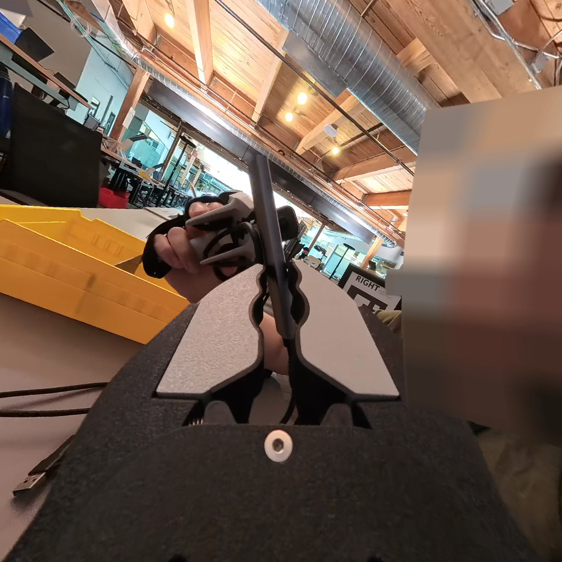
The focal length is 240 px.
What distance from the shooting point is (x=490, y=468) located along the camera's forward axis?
9.71 inches

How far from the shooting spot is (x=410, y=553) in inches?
1.46

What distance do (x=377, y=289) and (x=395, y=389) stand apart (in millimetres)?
802

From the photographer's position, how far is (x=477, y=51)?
5.881 feet

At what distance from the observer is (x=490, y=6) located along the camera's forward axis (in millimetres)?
1669

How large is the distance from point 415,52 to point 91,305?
10.895 feet

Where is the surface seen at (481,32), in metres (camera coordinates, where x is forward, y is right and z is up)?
(1.750, 1.487, 1.847)

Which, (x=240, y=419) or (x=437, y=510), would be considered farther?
(x=240, y=419)

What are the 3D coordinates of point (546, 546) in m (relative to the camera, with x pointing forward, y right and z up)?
(0.199, 0.224, -0.224)

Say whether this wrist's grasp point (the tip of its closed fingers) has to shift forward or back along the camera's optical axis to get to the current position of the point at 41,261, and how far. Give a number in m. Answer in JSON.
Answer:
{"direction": "forward", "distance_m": 0.163}

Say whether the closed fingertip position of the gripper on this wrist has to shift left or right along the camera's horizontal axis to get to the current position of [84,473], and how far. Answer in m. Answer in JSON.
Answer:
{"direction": "left", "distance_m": 0.039}

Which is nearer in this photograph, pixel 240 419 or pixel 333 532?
pixel 333 532

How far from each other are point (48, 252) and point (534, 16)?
335.5 centimetres

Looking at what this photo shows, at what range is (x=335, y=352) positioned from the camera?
75 mm

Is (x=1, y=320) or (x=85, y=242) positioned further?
(x=85, y=242)

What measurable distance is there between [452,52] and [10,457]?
9.685 feet

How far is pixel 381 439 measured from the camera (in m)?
0.05

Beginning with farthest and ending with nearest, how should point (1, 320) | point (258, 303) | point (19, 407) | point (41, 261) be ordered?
point (41, 261)
point (1, 320)
point (19, 407)
point (258, 303)

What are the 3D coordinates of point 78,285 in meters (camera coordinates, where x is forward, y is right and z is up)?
(0.325, -0.279, -0.006)

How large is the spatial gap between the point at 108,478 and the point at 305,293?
78 millimetres

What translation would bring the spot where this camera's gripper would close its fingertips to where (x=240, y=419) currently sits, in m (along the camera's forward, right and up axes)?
(0.172, -0.054, -0.195)

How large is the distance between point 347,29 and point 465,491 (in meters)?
2.81

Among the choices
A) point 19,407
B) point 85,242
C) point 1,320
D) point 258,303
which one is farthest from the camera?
point 85,242

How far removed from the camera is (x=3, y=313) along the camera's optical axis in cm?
29.0

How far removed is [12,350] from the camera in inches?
10.00

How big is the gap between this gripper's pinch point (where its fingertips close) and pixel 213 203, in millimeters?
115

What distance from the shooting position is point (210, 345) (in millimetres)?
76
